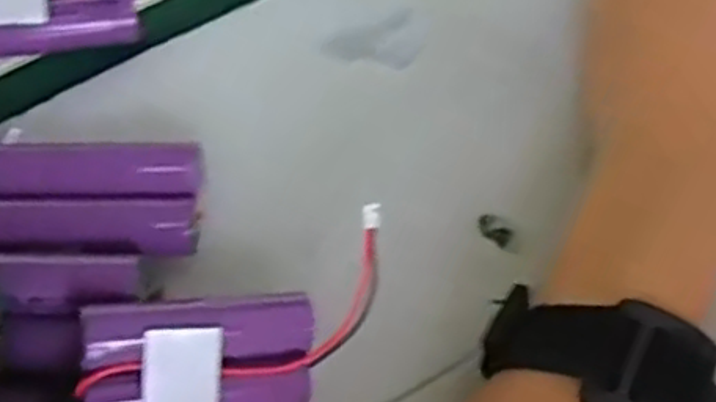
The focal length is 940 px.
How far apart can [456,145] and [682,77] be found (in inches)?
2.87

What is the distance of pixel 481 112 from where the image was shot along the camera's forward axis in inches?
13.28

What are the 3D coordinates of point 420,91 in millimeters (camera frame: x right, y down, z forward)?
(21, -37, 338)

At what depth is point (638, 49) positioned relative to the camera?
0.30 metres

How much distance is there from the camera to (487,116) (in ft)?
1.10

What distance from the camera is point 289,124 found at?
320mm

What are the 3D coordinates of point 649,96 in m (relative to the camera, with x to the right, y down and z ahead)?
(0.086, -0.030, 0.299)

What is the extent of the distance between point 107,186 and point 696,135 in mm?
178

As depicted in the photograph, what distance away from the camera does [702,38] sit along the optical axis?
0.29 m

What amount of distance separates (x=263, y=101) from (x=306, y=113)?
0.051 ft

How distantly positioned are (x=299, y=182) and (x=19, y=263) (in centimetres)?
9.4

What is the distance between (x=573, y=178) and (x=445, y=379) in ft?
0.28

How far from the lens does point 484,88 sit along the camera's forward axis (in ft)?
1.12

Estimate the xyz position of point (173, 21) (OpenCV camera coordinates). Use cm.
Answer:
(-6.6, -6.4, 33.8)

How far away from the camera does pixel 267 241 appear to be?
298mm

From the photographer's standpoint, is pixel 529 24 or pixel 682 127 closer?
pixel 682 127

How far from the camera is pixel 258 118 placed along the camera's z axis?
318 mm

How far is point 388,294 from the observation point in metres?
0.30

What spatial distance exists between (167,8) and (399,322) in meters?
0.14

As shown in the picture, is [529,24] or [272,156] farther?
[529,24]
